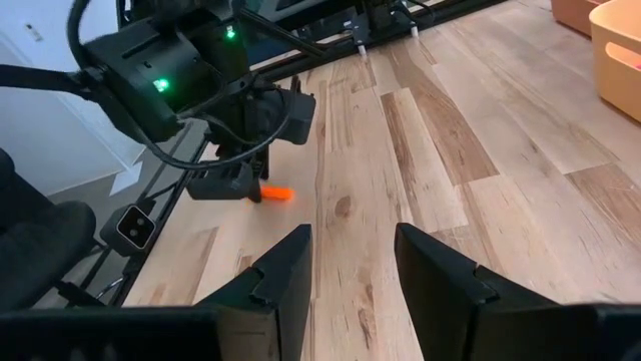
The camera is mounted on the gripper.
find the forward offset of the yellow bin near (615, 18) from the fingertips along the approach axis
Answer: 24.9 cm
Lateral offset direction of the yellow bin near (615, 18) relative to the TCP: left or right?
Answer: right
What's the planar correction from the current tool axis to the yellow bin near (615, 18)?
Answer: right by 26.7 cm / up by 9.2 cm
